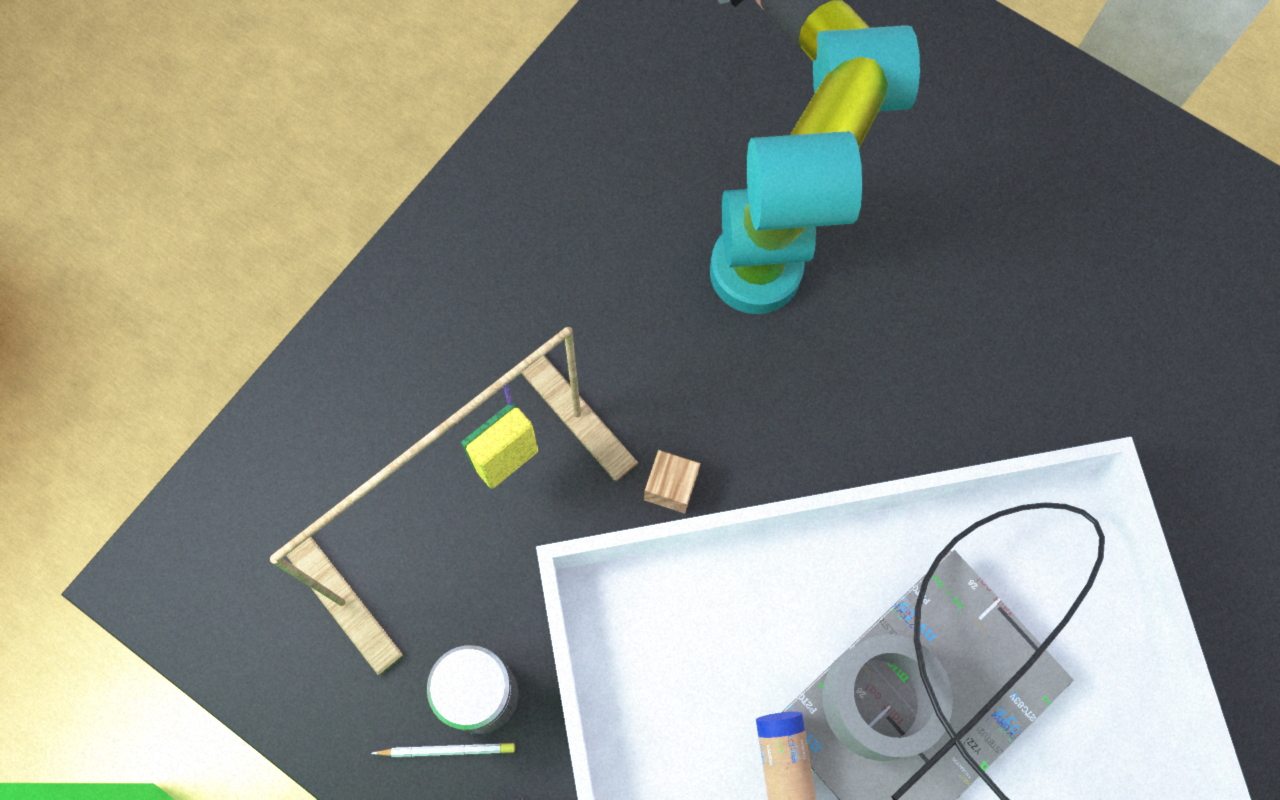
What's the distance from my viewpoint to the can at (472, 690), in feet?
3.5 ft.
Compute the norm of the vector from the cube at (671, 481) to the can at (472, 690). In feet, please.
0.9 ft.
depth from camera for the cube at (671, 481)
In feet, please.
3.9 ft.
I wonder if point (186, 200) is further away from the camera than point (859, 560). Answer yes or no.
Yes.
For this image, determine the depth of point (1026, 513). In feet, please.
4.0 ft.
